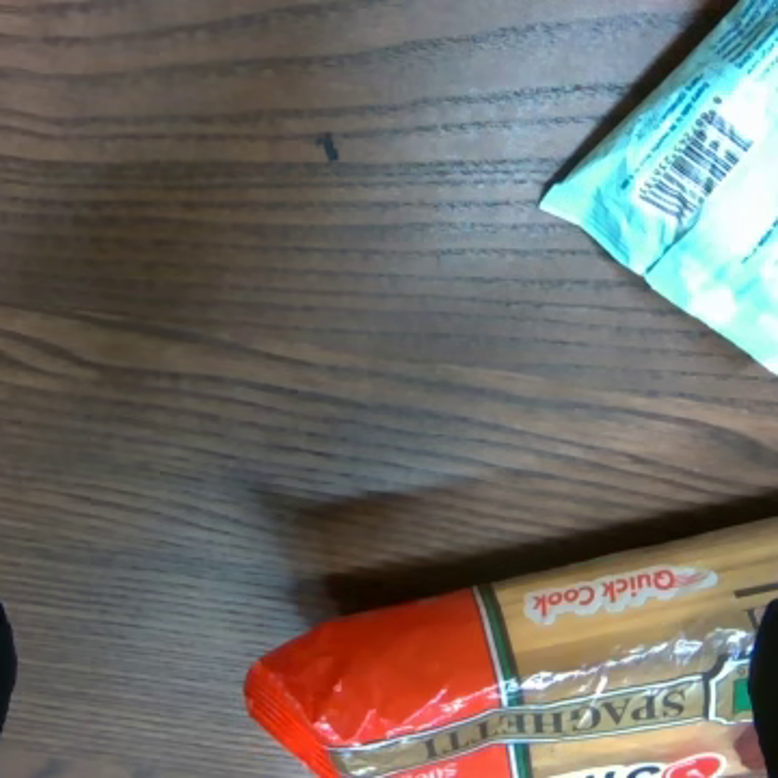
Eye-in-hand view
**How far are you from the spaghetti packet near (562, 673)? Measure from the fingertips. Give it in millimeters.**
108 mm.

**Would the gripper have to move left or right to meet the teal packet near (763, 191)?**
Right.

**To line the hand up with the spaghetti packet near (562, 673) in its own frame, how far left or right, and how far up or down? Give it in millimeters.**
Right 51 mm, down 74 mm.

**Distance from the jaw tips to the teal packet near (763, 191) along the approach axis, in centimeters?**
9.4 cm.

